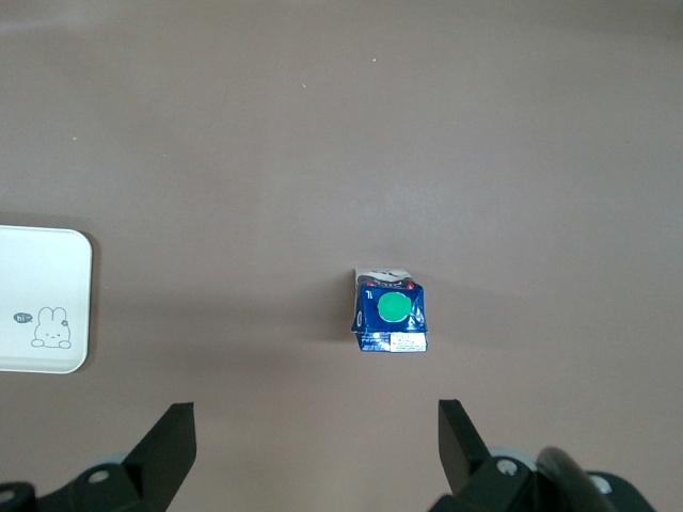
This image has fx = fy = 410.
The table at pixel <317, 428> is how far from the camera in inches? Round it. Answer in a sentence.
Answer: I'd say 25 inches.
If I'm looking through this camera, how far away is the spot at <606, 173> in inches? Round it. Tell me briefly.
Answer: Approximately 25 inches.
How far does the camera sit from the spot at <252, 192> in inches? Round it. Tell me briefly.
Answer: Around 25 inches.
Need depth of the spot at <186, 162> from the camera. [inches] Round it. Tell me briefly.
Answer: Roughly 25 inches.
From the camera, how far is the spot at <66, 149> in inches? Round it. Answer in a sentence.
Answer: The spot at <66, 149> sits about 25 inches away.
